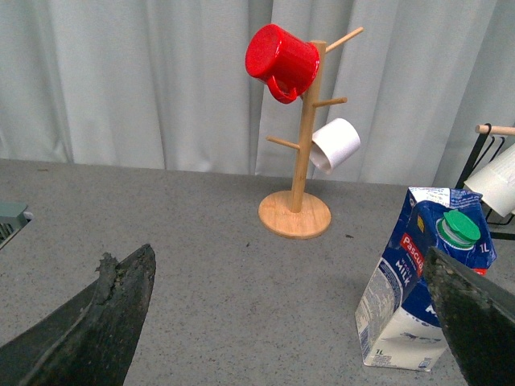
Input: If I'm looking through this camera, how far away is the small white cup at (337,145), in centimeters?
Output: 50.1 centimeters
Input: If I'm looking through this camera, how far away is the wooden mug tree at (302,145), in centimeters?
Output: 49.9 centimeters
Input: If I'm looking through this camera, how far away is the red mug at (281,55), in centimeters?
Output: 37.4 centimeters
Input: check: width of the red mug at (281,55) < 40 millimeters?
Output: No
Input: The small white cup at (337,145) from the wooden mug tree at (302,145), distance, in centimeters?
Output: 5.6 centimeters
